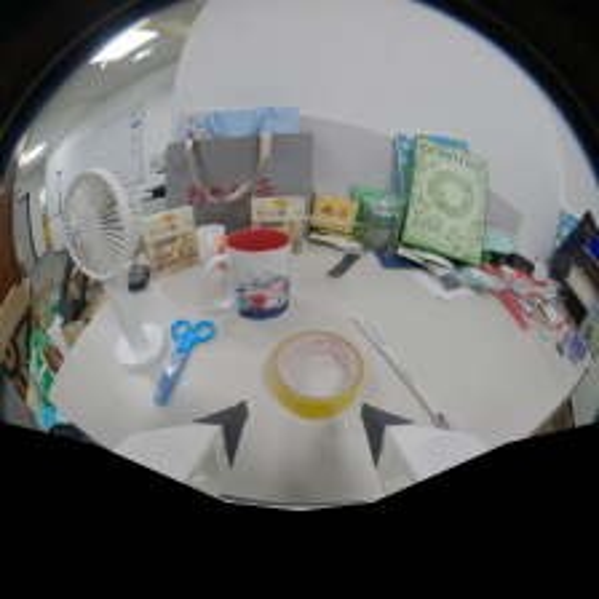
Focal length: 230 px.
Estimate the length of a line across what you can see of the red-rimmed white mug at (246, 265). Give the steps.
Physical span ~ 11.1 cm
Opposite edges: (246, 231), (246, 316)
Apparent span = 316 - 231 = 85 px
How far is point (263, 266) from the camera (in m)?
0.25
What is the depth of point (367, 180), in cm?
52.5
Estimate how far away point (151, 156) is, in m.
1.44
